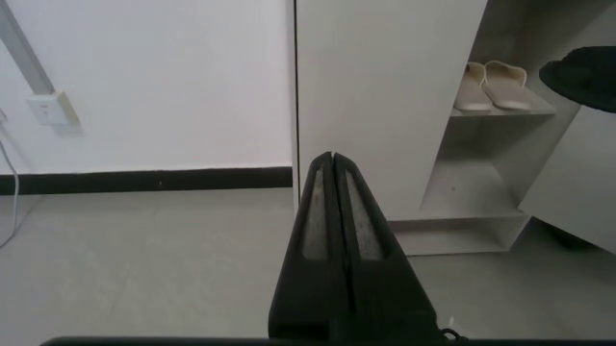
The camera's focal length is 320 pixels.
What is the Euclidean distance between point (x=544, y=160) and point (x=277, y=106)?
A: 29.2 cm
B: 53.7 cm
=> B
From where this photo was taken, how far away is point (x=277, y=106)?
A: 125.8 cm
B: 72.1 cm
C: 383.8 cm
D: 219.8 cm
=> B
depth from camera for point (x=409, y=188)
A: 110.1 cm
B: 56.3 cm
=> B
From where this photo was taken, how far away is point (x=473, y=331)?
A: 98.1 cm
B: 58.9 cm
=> B
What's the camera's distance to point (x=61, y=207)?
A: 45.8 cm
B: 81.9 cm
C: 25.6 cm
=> B
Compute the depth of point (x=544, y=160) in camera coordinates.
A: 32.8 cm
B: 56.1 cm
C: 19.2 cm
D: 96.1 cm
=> B
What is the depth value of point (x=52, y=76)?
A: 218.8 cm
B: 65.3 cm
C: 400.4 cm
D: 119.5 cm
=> B
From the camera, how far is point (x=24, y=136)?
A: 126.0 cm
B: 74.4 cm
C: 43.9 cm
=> B
